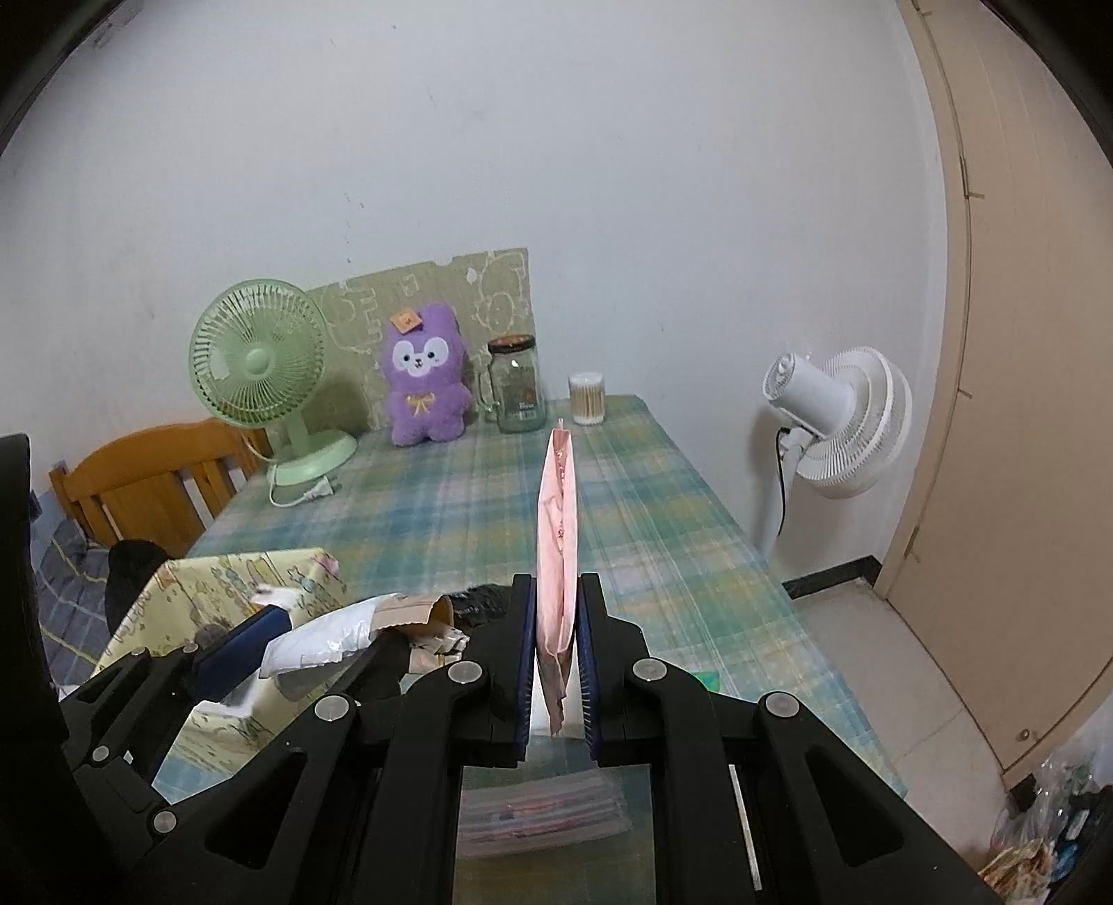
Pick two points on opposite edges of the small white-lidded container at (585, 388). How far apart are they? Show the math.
Physical size: about 8.3 cm
Edges: (586, 372), (586, 425)
Size in the image = 425 - 372 = 53 px
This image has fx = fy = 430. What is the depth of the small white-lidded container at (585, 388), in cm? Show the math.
Distance from the camera = focal length * physical size / size in the image = 430 * 8.3 / 53 = 67.3 cm
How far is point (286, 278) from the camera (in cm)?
59.4
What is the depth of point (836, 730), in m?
0.204
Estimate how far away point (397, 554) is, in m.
0.426
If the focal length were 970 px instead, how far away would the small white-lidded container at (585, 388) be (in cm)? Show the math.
Distance from the camera = focal length * physical size / size in the image = 970 * 8.3 / 53 = 151.9 cm
